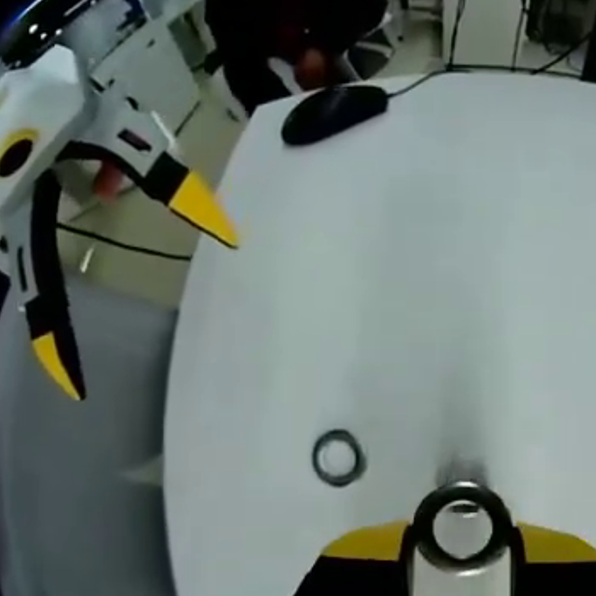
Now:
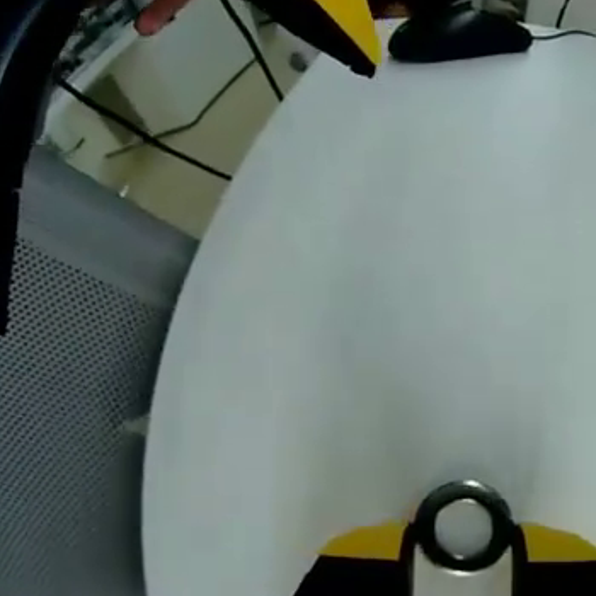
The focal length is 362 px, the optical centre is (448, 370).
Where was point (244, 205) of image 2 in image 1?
[205, 282]
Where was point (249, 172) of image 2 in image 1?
[203, 257]
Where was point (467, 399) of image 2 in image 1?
[335, 381]
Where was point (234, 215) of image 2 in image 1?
[197, 290]
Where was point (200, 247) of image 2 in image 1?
[179, 317]
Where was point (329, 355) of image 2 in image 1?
[262, 369]
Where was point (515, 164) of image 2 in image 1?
[362, 223]
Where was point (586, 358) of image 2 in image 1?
[404, 345]
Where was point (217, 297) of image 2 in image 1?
[196, 345]
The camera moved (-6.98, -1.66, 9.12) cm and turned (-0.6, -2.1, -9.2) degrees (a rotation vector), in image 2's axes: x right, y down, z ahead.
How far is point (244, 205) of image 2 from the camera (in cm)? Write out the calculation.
In image 1: (205, 282)
Lens distortion: too large to triangulate
Depth by eye ≈ 15.8 cm
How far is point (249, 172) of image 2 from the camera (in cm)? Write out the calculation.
In image 1: (203, 257)
Lens distortion: too large to triangulate
Depth by eye ≈ 16.5 cm
